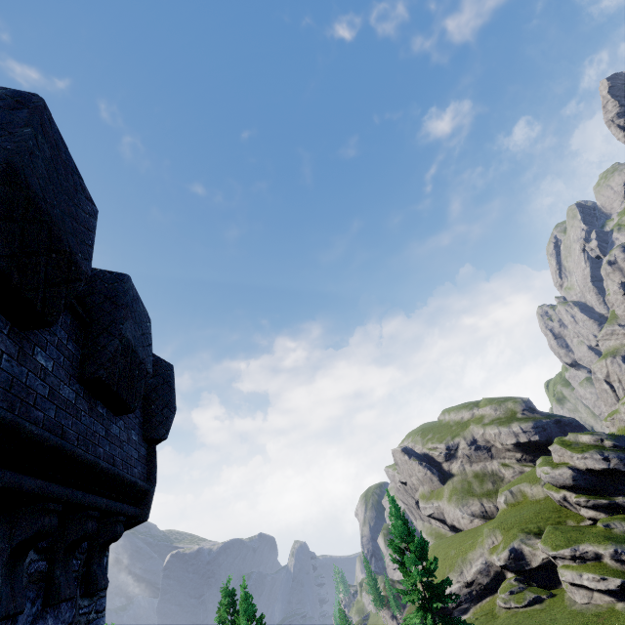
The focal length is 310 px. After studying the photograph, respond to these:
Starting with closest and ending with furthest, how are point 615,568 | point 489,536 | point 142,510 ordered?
point 142,510, point 615,568, point 489,536

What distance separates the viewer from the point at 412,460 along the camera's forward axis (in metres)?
77.9

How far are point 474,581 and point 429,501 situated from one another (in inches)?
1032

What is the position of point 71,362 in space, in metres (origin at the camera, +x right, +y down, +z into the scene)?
(-2.95, 0.62, 3.83)

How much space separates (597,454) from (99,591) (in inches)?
2224

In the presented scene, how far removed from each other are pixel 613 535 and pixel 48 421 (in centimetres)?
5584

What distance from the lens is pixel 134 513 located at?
5258mm

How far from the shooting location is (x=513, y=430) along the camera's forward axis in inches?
2579

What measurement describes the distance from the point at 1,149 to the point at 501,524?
6689 cm

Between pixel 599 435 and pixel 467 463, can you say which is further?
pixel 467 463

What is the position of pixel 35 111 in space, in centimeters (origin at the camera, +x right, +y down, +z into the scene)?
(-252, -182, 284)

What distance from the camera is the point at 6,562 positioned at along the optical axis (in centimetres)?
285

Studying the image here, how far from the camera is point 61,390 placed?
11.5 feet

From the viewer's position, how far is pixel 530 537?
44562 mm

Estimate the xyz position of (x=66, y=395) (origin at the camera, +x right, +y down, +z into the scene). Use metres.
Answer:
(-2.84, 0.95, 3.61)

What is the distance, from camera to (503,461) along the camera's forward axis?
67.0 metres

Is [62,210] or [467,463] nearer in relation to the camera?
[62,210]

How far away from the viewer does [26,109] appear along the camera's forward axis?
2.78m

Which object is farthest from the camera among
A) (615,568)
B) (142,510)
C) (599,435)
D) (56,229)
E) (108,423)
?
(599,435)

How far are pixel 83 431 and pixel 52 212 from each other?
263 centimetres

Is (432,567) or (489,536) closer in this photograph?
(432,567)

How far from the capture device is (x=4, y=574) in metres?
2.81

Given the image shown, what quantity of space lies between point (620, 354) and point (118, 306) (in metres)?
105
